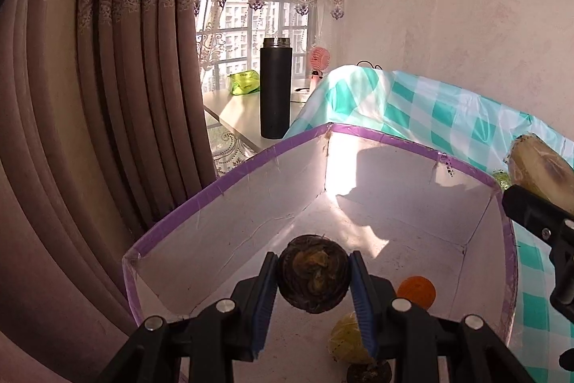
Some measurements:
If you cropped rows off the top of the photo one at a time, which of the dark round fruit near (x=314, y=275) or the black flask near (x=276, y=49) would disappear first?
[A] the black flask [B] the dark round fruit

A

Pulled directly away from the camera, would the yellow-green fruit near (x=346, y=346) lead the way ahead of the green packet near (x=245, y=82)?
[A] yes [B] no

B

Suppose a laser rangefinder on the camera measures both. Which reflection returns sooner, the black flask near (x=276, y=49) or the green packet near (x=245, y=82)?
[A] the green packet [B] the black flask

B

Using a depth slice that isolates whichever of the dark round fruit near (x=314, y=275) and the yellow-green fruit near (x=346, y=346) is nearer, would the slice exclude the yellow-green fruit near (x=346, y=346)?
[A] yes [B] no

A

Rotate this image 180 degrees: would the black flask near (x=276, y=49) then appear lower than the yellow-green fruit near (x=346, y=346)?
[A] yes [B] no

A

